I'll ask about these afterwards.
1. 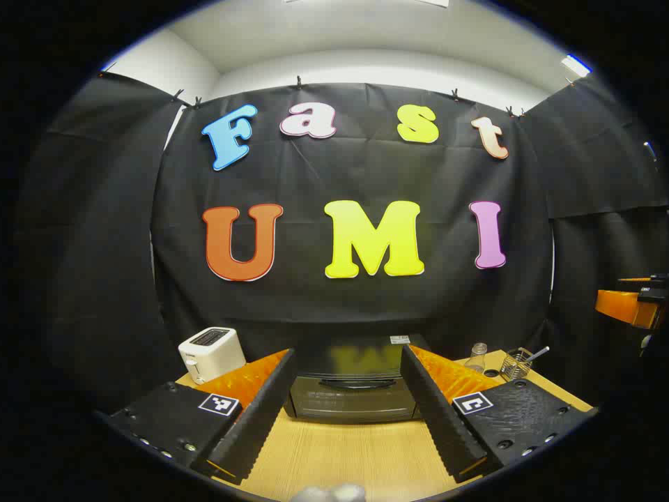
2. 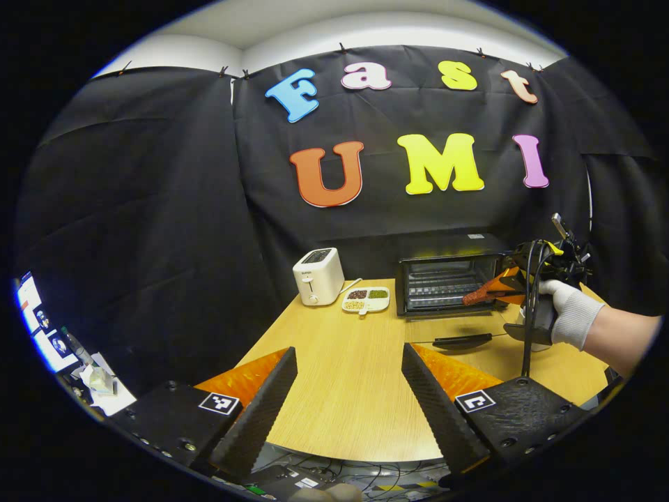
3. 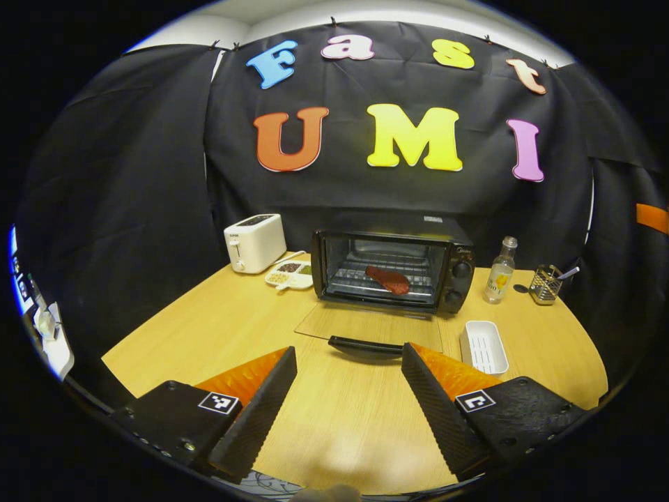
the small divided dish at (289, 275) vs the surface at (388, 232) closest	The surface at (388, 232)
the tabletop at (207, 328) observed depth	15.8 in
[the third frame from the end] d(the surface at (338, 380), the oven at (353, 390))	1.3 in
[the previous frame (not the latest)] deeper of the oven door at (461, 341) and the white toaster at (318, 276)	The white toaster
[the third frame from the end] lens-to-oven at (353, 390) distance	11.9 in
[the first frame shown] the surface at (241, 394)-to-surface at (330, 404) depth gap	10.2 in
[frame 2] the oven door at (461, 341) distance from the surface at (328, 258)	18.9 in
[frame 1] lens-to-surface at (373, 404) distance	13.0 in
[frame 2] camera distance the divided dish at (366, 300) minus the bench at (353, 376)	10.8 in
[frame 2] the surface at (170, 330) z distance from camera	22.1 in
